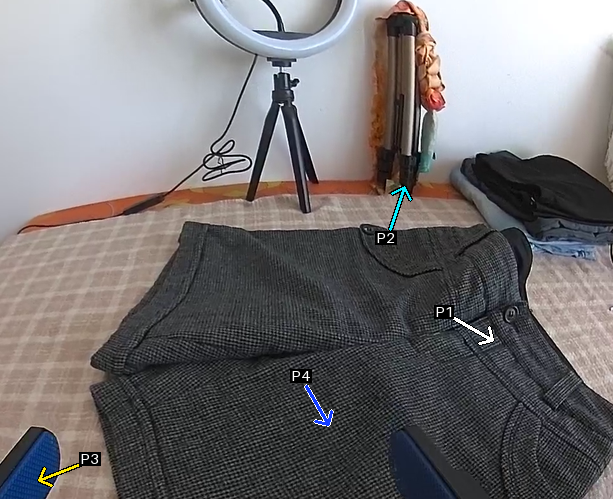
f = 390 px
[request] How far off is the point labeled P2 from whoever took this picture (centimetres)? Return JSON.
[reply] {"answer_cm": 62.6}
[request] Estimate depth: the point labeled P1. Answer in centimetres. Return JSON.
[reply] {"answer_cm": 33.0}
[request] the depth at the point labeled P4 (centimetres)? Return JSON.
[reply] {"answer_cm": 26.2}
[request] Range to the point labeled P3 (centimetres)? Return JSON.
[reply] {"answer_cm": 7.0}
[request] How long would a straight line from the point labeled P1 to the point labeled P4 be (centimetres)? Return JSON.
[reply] {"answer_cm": 17.8}
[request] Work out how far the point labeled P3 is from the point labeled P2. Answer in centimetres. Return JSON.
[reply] {"answer_cm": 62.3}
